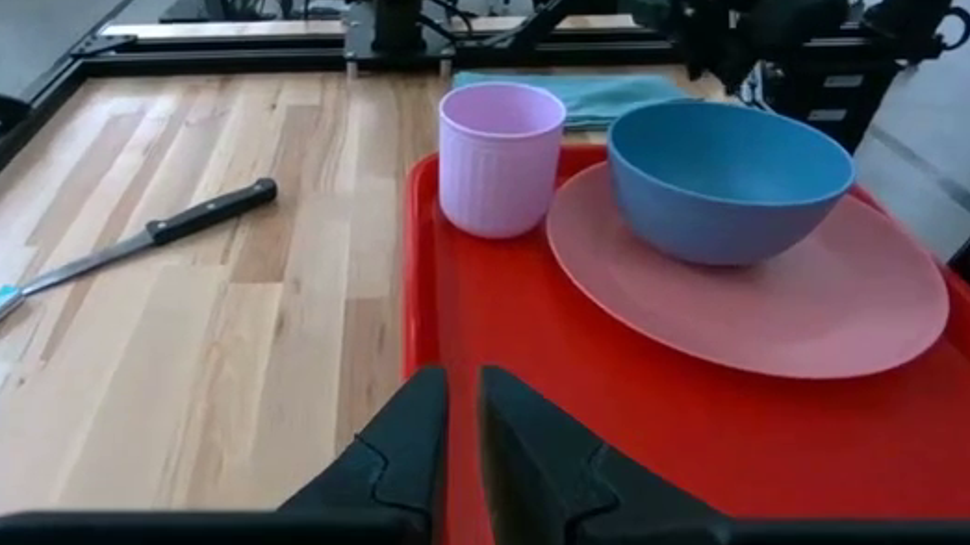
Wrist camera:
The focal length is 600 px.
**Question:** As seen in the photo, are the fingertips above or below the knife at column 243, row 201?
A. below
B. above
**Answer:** A.

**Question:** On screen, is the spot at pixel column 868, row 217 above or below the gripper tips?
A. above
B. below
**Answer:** A.

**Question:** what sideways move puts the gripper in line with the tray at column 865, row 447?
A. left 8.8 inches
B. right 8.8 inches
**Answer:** B.

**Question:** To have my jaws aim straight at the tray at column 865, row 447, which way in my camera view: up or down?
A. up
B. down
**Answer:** B.

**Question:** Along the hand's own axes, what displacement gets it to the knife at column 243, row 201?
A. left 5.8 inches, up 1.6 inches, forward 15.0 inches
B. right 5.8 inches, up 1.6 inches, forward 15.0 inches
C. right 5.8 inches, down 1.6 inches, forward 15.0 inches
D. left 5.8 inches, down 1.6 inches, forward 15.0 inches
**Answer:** D.

